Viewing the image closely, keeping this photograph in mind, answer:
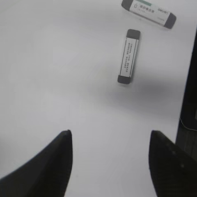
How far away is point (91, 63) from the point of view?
10.04 inches

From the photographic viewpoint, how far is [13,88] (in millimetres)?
275

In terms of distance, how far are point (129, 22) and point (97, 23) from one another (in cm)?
4.0

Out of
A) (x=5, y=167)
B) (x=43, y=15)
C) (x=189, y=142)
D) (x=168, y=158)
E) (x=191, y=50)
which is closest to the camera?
(x=168, y=158)

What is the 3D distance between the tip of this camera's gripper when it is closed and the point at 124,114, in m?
0.139

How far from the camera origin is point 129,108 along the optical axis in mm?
255

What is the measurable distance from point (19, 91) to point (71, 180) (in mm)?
139

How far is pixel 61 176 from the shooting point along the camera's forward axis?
0.099m

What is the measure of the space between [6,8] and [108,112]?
189 mm

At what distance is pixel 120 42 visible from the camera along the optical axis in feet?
0.809

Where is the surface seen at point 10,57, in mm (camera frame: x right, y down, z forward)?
(-116, -54, 270)

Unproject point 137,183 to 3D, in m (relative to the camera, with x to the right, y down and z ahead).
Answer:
(0.051, 0.111, 0.266)

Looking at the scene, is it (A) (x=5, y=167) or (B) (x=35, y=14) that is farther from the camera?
(A) (x=5, y=167)

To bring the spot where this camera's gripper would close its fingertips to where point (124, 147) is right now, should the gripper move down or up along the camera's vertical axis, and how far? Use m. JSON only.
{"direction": "down", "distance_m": 0.032}

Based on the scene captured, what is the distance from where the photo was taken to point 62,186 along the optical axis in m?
0.104

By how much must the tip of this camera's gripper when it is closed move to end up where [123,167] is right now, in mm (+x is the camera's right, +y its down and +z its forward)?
(26, 59, 145)

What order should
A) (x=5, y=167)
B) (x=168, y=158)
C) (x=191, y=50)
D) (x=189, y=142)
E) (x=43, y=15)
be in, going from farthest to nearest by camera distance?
1. (x=189, y=142)
2. (x=5, y=167)
3. (x=43, y=15)
4. (x=191, y=50)
5. (x=168, y=158)

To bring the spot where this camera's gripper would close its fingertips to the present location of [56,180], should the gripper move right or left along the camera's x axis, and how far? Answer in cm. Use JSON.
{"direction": "left", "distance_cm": 2.5}

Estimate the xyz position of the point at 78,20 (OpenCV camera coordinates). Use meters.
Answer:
(-0.025, -0.098, 0.251)

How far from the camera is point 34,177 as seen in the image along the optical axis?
2.90 inches

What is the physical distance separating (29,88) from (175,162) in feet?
0.751

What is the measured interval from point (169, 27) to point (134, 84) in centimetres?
7.7

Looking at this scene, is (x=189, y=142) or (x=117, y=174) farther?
(x=189, y=142)

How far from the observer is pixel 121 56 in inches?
9.78

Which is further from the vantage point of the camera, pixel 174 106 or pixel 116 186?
pixel 116 186

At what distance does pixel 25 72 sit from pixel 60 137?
0.187 metres

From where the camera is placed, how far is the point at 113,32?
9.70 inches
